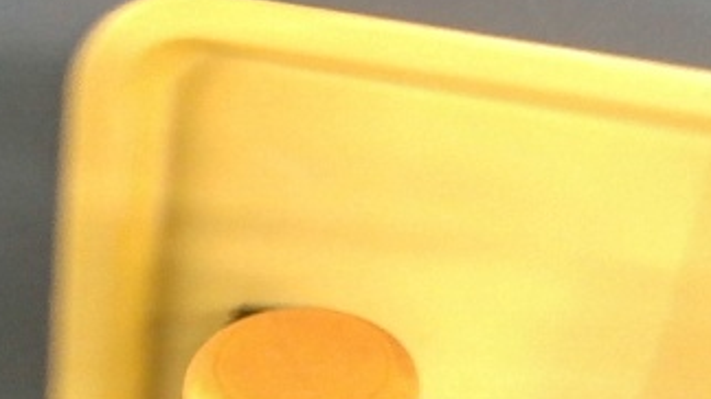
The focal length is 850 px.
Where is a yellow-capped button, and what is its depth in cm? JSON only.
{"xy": [299, 389], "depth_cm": 14.2}
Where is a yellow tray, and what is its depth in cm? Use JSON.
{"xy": [626, 257], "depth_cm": 30.4}
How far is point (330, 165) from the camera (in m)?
0.296
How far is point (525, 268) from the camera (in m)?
0.305
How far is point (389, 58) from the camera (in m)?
0.257
